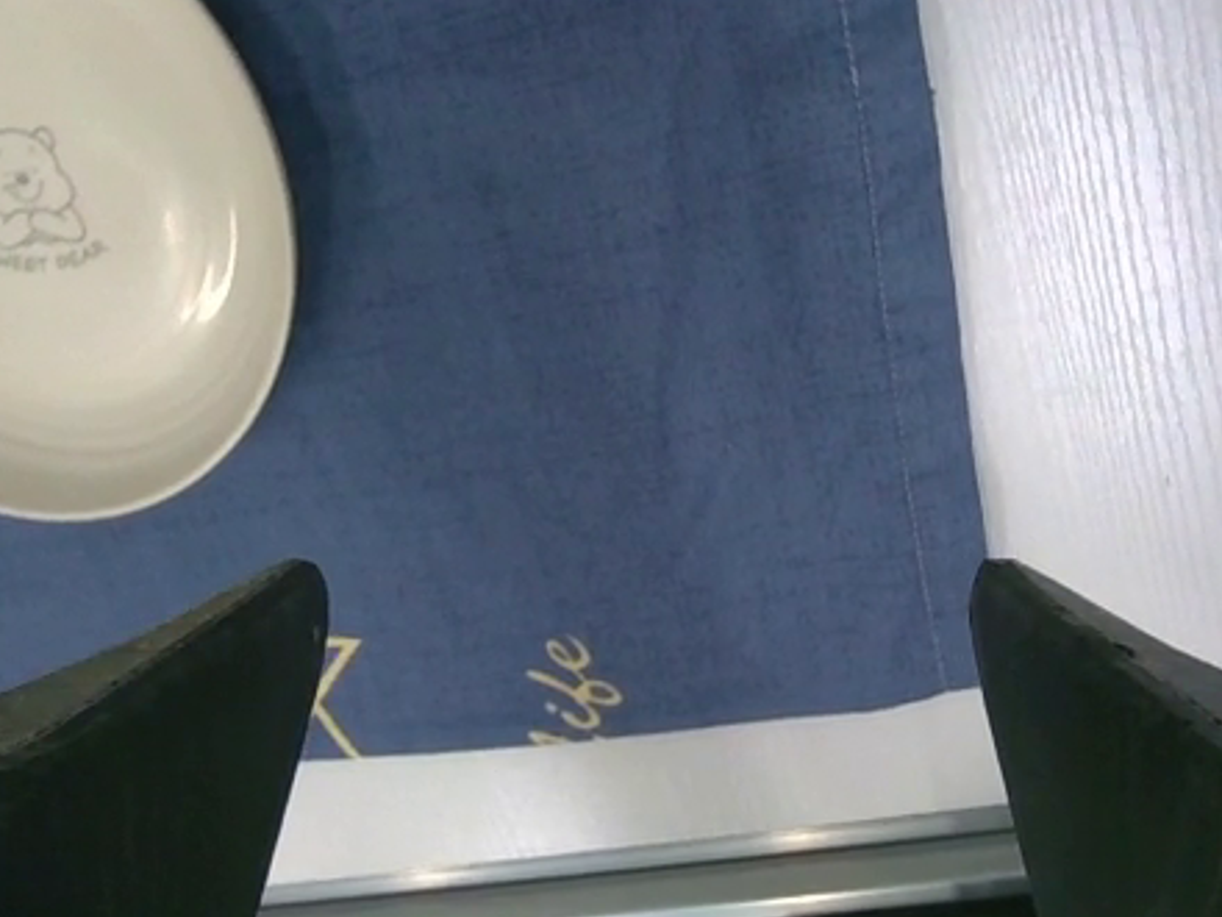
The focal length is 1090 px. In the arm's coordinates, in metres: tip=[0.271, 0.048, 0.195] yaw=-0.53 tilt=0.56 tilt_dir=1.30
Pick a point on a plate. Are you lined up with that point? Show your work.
Plate: at (40, 234)
Going straight down, the gripper lands at: (749, 294)
Offset right in the picture ≈ -0.223 m
Offset up in the picture ≈ 0.012 m
Picture right, in the arm's axes = (cos(yaw), sin(yaw)) = (cos(-0.53), sin(-0.53)) = (0.863, -0.506)
Picture up, in the arm's axes = (-sin(yaw), cos(yaw)) = (0.506, 0.863)
Move = offset right × picture right + offset up × picture up = -0.223 × (0.863, -0.506) + 0.012 × (0.506, 0.863) = (-0.186, 0.123) m
New position = tip + move = (0.271, 0.048) + (-0.186, 0.123) = (0.085, 0.171) m
Distance to move = √((-0.186)² + 0.123²) = 0.223 m
Lined up (within 0.02 m)? 0.223 ≥ 0.02, so no
